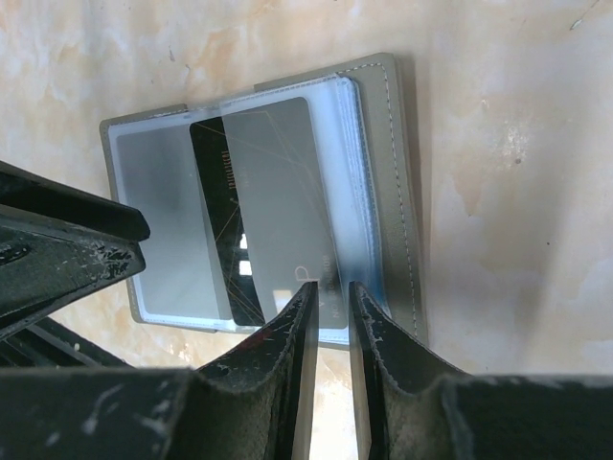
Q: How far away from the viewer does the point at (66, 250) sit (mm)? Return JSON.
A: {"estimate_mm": 151}
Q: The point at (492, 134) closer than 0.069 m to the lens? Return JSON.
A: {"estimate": false}
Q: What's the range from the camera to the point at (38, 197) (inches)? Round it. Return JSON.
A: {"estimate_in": 7}
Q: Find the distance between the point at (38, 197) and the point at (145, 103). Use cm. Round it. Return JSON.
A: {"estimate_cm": 7}
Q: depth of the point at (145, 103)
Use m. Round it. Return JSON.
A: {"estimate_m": 0.21}
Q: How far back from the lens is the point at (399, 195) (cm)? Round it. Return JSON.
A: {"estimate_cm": 13}
